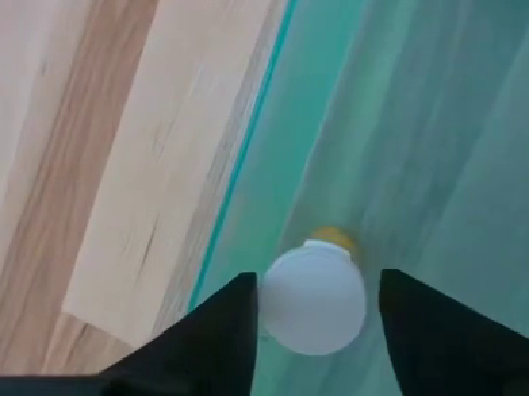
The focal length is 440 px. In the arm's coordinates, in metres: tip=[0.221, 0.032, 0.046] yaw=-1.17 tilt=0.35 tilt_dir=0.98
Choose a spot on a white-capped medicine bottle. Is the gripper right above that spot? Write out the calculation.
White-capped medicine bottle: at (311, 295)
Going straight down, the gripper lands at: (317, 287)
Error right in the picture ~ -0.001 m
Error up in the picture ~ -0.002 m
Picture right, in the arm's axes = (cos(yaw), sin(yaw)) = (cos(-1.17), sin(-1.17)) = (0.390, -0.921)
Picture up, in the arm's axes = (-sin(yaw), cos(yaw)) = (0.921, 0.390)
Move = error right * picture right + error up * picture up = -0.001 * (0.390, -0.921) + (-0.002) * (0.921, 0.390) = (-0.002, 0.000) m
New position = tip + move = (0.221, 0.032) + (-0.002, 0.000) = (0.219, 0.032) m
Length of the move = sqrt((-0.002)**2 + 0.000**2) = 0.002 m
Lined up (within 0.02 m)? 0.002 < 0.02, so yes
